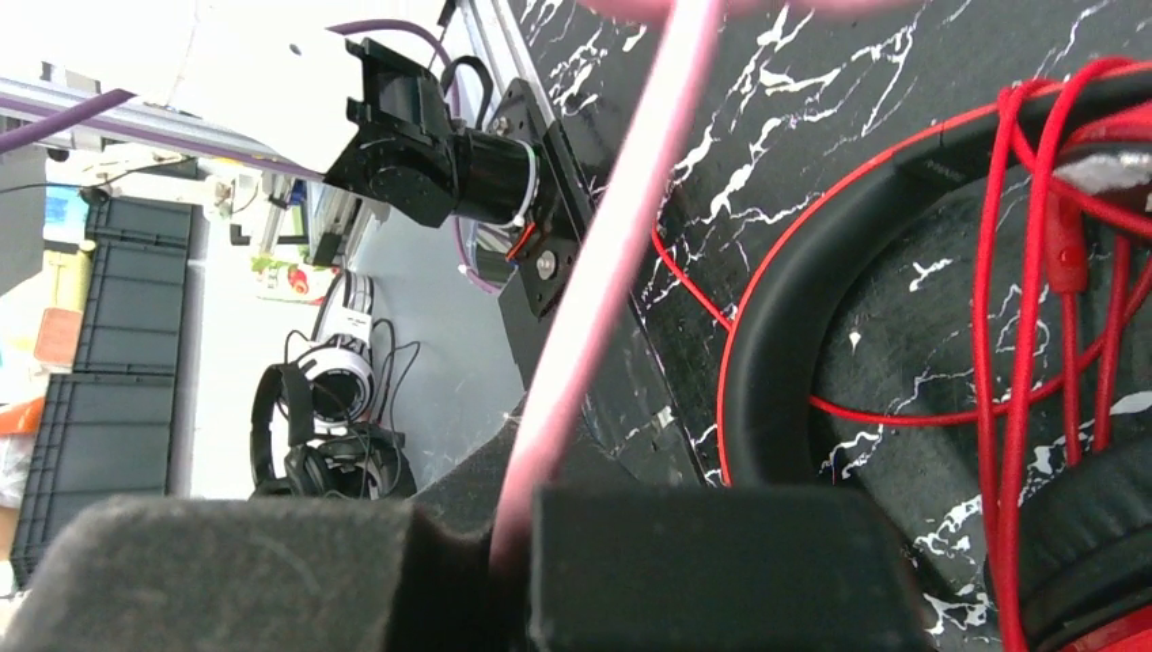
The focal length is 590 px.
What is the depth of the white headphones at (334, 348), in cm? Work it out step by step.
Physical size ≈ 7.1 cm
Edges: (307, 349), (371, 348)
Size in the image = √((371 - 307)² + (349 - 348)²) = 64 px
Distance from the camera = focal length · physical size / size in the image = 590 · 7.1 / 64 = 65.5 cm
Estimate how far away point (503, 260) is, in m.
0.469
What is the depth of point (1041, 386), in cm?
17.6
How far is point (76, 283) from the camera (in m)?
2.062
